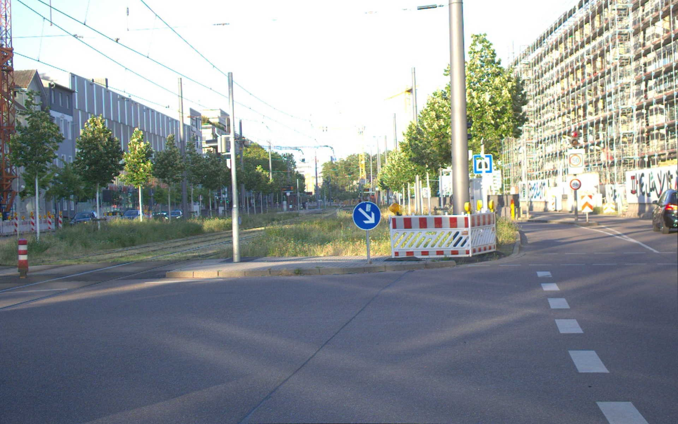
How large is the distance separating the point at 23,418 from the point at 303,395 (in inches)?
84.0

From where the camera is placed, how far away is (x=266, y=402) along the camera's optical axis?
911 cm

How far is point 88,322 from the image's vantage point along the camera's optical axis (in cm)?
1542

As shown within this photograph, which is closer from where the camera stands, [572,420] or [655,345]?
[572,420]

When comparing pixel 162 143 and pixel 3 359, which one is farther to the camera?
pixel 162 143

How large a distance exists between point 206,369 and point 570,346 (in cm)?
375

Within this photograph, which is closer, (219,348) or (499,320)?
(219,348)

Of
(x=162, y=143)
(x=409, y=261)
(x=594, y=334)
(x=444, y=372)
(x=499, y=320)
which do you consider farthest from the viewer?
(x=162, y=143)

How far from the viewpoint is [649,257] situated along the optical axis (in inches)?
1092

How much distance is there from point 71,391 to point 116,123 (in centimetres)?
4513

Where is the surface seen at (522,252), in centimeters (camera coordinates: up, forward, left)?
(-112, 3055, -468)

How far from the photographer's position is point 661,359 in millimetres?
11161

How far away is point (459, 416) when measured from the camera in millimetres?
8469

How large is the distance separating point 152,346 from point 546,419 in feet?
18.1

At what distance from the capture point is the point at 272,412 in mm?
8720

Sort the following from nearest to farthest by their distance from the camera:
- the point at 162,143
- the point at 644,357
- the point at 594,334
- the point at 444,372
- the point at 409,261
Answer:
the point at 444,372 → the point at 644,357 → the point at 594,334 → the point at 409,261 → the point at 162,143

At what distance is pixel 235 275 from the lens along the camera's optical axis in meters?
23.5

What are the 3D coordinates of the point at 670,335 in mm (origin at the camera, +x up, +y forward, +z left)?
(-1370, 13033, -3599)

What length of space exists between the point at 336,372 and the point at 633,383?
2546 millimetres

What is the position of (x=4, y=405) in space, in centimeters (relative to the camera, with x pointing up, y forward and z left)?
(-148, 914, 251)

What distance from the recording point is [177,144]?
73495mm

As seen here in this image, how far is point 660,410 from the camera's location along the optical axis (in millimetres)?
8563

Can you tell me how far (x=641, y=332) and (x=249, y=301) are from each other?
6.68 metres
